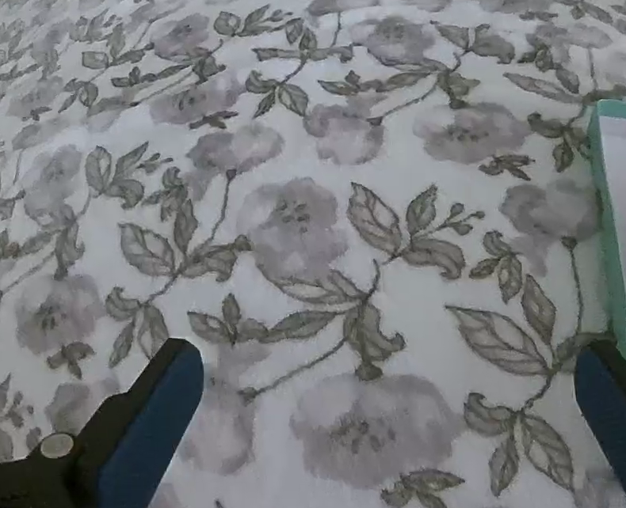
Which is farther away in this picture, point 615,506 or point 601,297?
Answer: Farther: point 601,297
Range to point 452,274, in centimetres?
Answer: About 25.6 cm from the camera.
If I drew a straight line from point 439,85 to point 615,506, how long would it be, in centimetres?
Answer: That's roughly 29.5 cm.
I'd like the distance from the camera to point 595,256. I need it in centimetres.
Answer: 24.3 cm or so.
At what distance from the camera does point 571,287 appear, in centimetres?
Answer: About 23.7 cm from the camera.
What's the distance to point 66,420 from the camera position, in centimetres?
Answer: About 24.7 cm from the camera.
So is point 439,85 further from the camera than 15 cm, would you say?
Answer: Yes.
